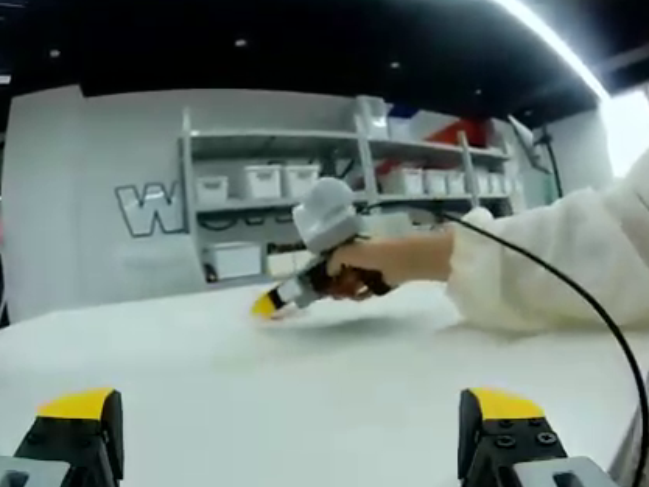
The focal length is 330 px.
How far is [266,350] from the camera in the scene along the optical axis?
337mm

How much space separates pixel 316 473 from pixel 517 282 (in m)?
0.253

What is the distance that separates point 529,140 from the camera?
1.811 m

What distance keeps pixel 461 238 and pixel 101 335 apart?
0.560m

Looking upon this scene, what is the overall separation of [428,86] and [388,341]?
5.110m

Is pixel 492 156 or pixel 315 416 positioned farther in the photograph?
pixel 492 156

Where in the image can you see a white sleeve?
[595, 243]

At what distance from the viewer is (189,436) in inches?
6.15

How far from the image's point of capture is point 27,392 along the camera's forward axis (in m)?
0.185

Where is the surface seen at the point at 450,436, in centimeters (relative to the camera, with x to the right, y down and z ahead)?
(6.6, 9.5, 13.7)

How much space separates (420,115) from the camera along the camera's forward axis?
4959 millimetres

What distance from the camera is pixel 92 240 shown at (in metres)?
2.931

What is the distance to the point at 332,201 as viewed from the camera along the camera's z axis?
0.379 m

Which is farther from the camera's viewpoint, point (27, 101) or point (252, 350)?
point (27, 101)

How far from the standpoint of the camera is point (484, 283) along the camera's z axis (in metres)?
0.303

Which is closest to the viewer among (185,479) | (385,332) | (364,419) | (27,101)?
(185,479)

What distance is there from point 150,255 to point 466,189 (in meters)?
3.974

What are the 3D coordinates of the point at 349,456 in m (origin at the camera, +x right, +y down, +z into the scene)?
(0.014, 0.101, 0.134)
